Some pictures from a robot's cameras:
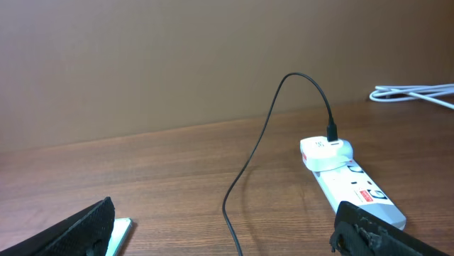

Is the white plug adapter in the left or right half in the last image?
right
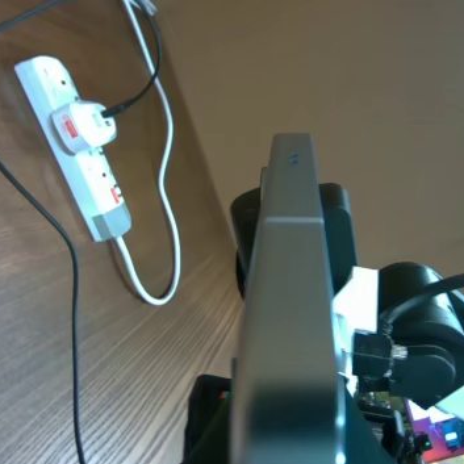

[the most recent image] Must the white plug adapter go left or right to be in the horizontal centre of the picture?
right
